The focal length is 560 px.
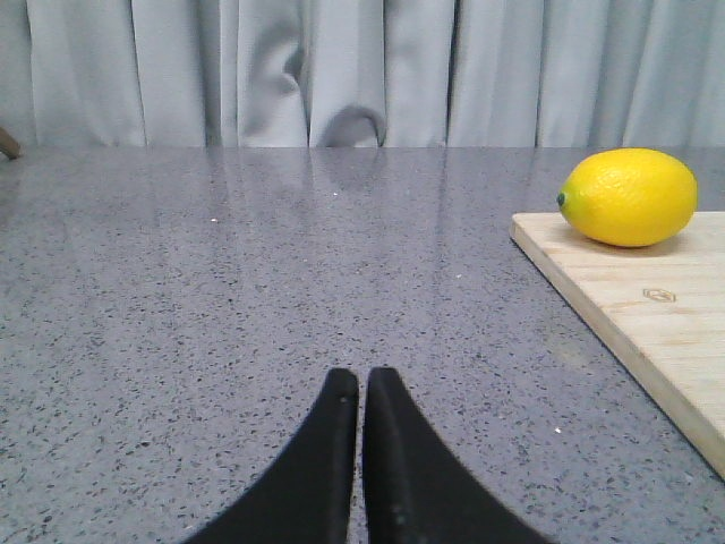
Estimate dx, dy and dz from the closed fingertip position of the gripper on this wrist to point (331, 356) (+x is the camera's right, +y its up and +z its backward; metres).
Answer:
(-0.016, -0.021, -0.167)

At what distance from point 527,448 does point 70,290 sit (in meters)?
0.275

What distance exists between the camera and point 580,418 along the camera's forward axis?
0.243 metres

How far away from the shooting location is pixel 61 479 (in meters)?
0.207

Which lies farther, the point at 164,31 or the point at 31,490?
the point at 164,31

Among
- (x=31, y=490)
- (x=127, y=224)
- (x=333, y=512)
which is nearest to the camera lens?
(x=333, y=512)

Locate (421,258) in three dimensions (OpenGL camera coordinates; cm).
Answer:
(4.2, -0.7, -39.6)

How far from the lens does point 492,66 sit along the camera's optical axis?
2.307ft

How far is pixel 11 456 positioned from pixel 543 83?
2.303ft

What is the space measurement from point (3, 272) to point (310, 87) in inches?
16.99

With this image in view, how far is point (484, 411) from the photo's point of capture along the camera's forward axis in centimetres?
24.6

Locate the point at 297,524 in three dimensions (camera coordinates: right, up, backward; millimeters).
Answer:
(-7, -31, -64)

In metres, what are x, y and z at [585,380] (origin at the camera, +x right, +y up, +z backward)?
(0.106, -0.063, -0.269)

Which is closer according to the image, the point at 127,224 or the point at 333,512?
the point at 333,512

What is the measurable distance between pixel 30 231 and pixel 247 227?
16.2 centimetres

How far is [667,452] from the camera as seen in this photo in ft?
0.740

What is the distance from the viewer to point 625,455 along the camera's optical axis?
225 mm

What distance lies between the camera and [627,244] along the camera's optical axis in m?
0.358

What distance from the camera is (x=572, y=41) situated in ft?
2.324

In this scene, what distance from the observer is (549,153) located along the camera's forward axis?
2.282 ft

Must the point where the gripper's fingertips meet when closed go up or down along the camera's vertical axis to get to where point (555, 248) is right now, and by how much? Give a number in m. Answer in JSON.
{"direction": "up", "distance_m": 0.033}

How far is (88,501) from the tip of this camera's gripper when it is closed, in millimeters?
138

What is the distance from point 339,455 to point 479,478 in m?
0.151

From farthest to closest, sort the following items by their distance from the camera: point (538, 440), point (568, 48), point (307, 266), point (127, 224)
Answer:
point (568, 48) > point (127, 224) > point (307, 266) > point (538, 440)

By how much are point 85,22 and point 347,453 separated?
683mm

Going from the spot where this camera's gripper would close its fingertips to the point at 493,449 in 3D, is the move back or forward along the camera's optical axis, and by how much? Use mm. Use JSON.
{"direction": "forward", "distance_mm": 109}
